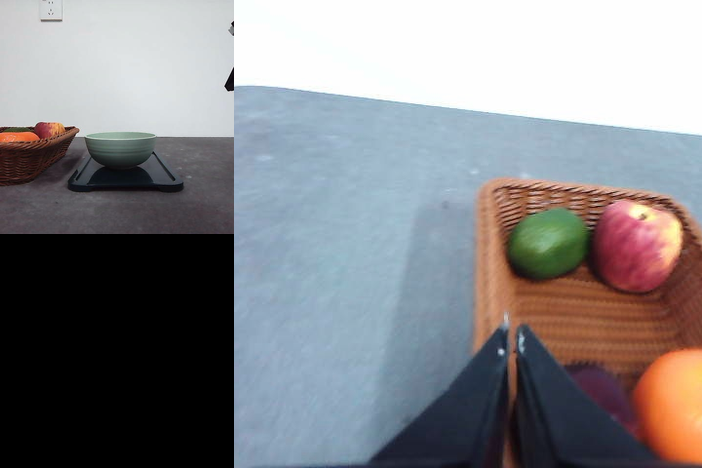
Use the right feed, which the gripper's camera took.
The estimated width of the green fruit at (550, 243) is 7 cm.
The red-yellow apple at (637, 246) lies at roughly 35 cm from the camera.
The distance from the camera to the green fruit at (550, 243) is 35 cm.
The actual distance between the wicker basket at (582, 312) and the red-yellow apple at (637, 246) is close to 7 cm.
